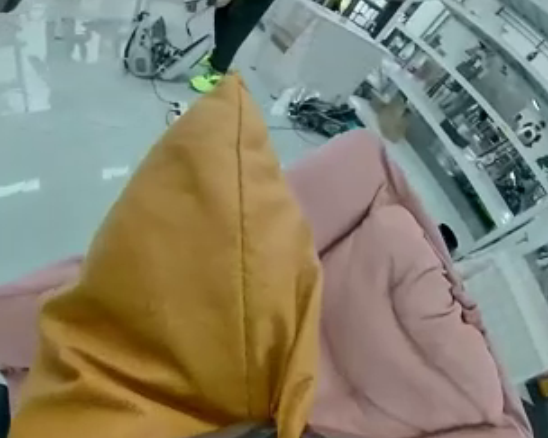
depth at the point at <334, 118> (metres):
2.29
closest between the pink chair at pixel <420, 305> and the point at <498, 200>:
pink chair at pixel <420, 305>
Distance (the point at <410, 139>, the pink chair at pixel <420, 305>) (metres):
2.71
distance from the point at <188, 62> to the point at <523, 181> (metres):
3.00
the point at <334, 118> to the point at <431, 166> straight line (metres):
1.12
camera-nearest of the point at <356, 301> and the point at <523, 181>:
point at <356, 301>
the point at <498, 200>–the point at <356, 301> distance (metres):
2.21
